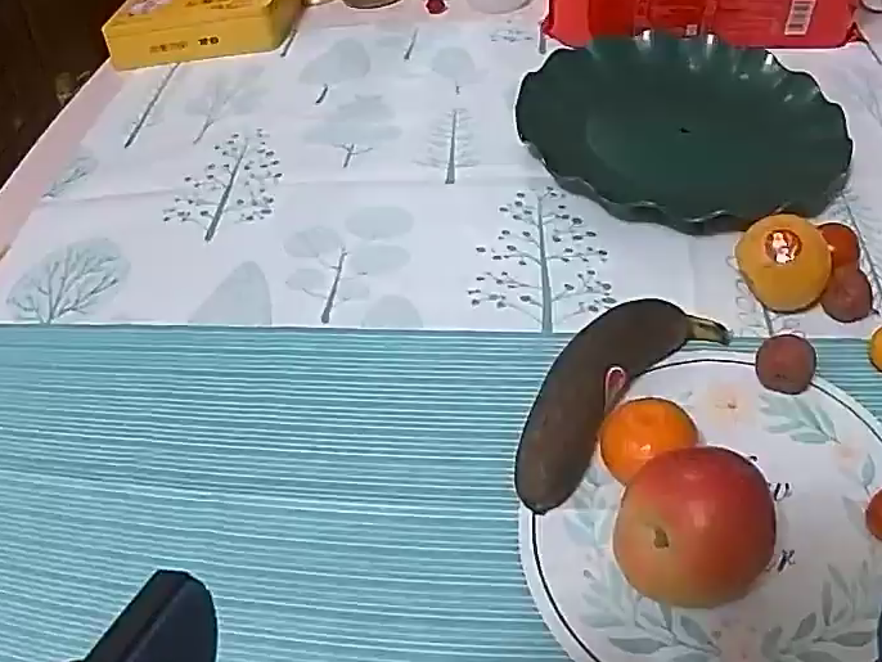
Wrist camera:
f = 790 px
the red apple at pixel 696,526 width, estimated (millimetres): 66
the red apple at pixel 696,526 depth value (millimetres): 302
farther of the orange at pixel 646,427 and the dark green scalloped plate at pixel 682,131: dark green scalloped plate
